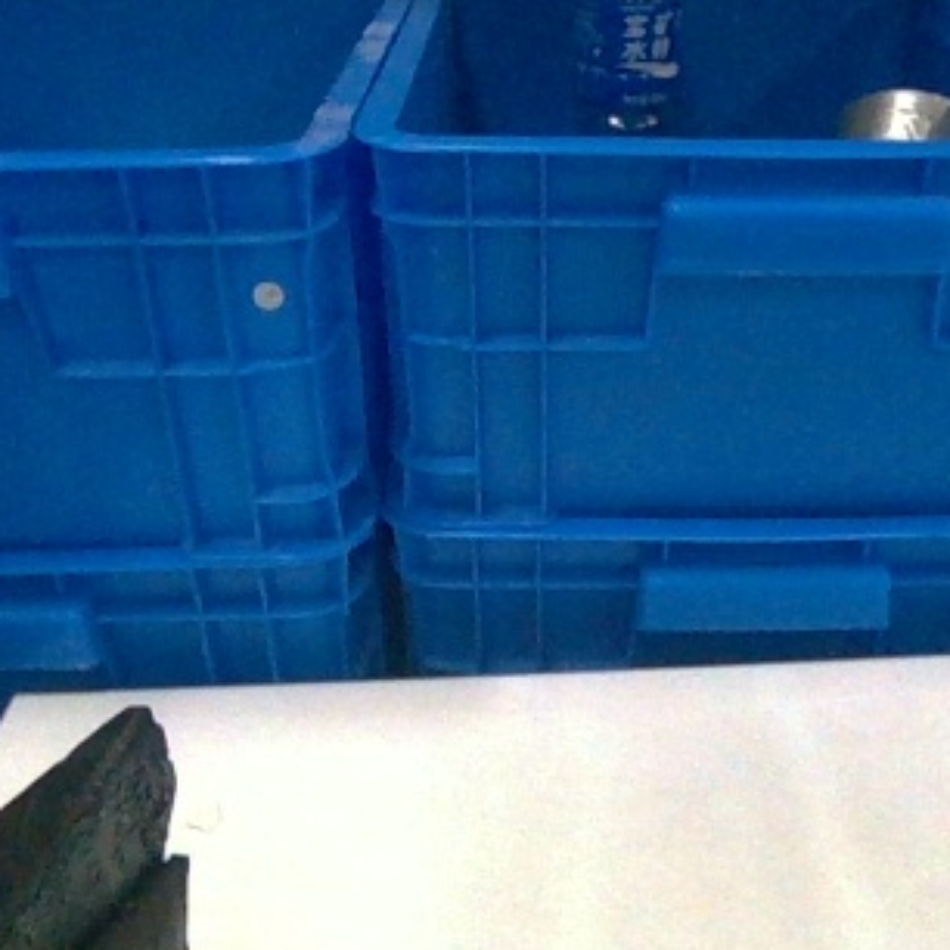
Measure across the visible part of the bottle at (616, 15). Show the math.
Actual span ~ 5.9 cm
Opposite edges: (575, 15), (678, 15)
Span in the image = 678 - 575 = 103 px
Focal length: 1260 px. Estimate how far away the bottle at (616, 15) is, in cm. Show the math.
Depth = focal length * actual span / span in the image = 1260 * 5.9 / 103 = 72.2 cm
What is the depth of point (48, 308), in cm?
42.7
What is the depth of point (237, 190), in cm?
40.8
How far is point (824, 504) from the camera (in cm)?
51.3
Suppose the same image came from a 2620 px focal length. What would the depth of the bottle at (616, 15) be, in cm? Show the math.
Depth = focal length * actual span / span in the image = 2620 * 5.9 / 103 = 150.1 cm
